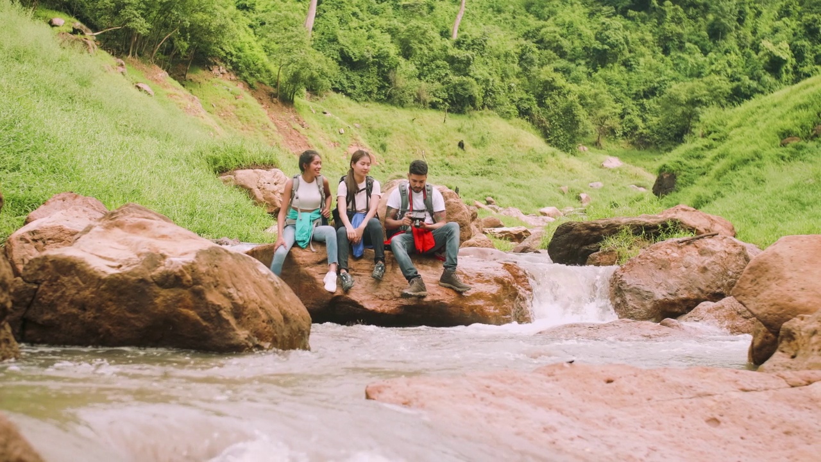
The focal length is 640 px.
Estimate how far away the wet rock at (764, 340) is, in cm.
577.0
